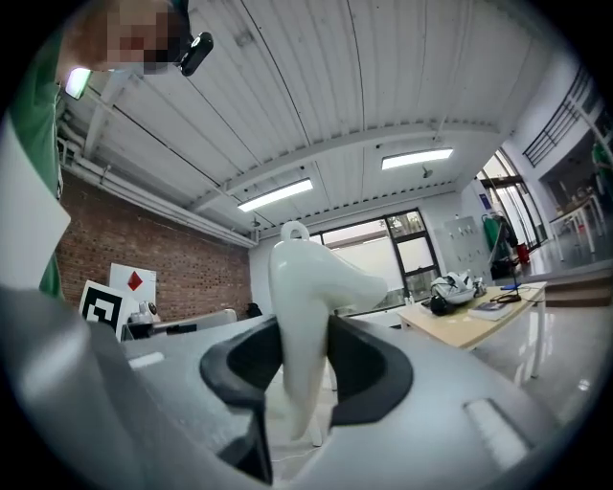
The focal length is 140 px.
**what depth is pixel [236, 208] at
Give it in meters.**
2.631 m

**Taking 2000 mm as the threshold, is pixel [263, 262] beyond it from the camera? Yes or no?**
yes

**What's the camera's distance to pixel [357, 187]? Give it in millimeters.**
2655 mm

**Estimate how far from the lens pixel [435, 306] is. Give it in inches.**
34.5 in

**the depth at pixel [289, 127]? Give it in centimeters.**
137.3 cm

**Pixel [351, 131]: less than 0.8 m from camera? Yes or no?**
no

